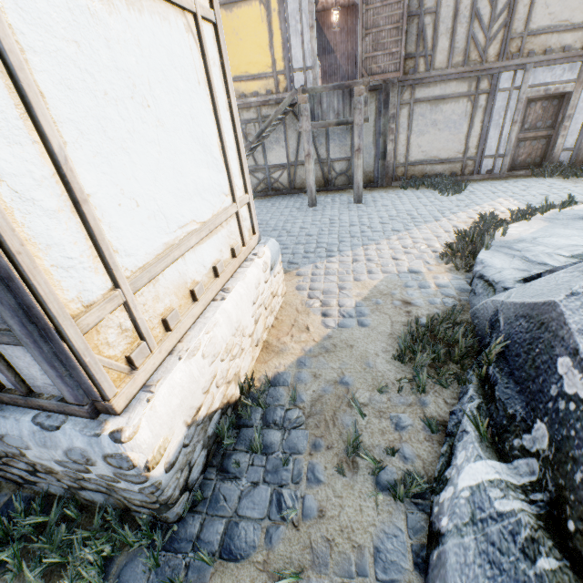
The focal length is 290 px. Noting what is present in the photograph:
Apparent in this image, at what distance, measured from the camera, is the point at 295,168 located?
10.2 metres

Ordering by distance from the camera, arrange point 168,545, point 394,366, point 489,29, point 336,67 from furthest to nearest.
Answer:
point 336,67
point 489,29
point 394,366
point 168,545

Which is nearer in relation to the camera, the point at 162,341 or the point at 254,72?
the point at 162,341

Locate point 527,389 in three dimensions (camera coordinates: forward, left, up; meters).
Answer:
(2.39, -1.94, -0.80)

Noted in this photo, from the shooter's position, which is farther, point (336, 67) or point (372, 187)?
point (336, 67)

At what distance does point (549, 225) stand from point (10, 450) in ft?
25.5

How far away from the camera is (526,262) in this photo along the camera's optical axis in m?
3.96

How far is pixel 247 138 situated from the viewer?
9.98 m

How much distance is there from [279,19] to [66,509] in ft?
36.9

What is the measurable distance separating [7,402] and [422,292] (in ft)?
15.5

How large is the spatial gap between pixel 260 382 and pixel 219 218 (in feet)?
6.17

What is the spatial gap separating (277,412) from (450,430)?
62.7 inches

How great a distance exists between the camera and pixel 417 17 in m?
7.84

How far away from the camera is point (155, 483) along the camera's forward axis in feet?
6.40

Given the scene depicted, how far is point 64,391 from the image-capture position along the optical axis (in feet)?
5.94

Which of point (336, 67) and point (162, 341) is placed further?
point (336, 67)

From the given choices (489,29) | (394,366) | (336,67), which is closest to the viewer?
(394,366)

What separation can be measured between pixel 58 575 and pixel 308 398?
225 cm

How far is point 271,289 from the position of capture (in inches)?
162

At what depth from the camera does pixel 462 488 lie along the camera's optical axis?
1988 millimetres

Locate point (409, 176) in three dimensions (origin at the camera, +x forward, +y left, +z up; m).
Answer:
(9.91, -4.01, 3.92)

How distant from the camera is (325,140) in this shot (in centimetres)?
967

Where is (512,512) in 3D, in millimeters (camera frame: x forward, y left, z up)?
(1851, -1402, -1402)
